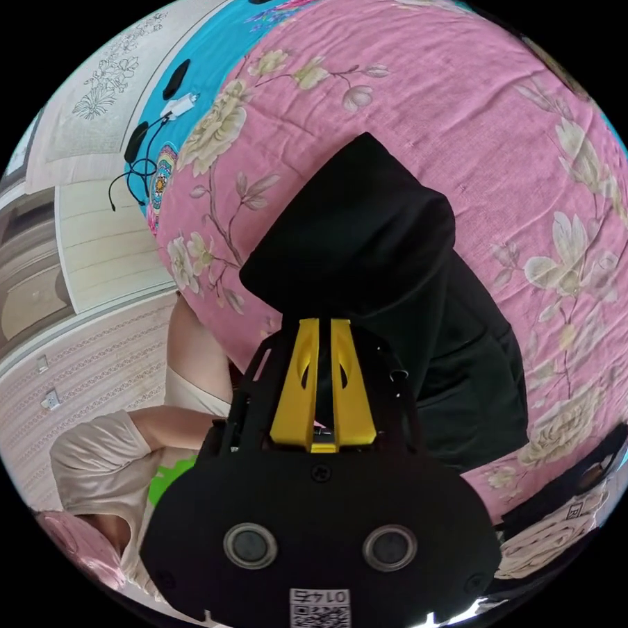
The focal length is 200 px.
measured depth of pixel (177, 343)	44.2 cm
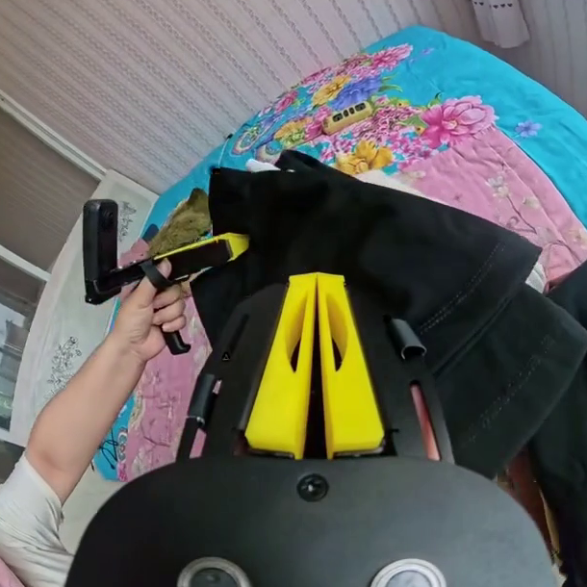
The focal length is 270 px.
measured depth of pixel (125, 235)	183.4 cm
